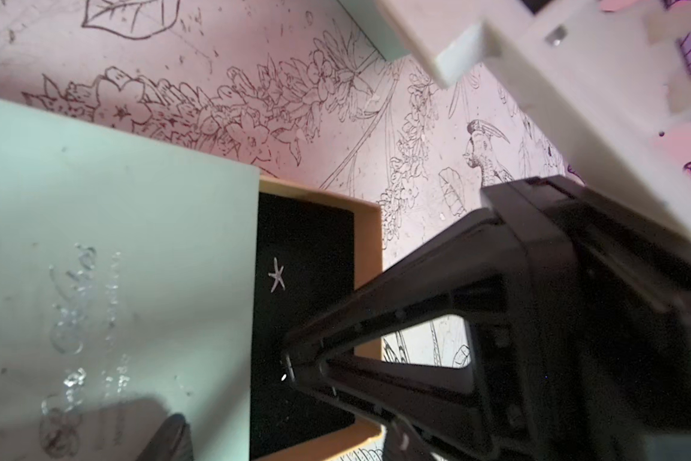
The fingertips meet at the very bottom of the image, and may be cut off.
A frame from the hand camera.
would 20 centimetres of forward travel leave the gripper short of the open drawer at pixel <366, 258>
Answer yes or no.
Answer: No
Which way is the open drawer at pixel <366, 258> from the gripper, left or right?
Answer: Right
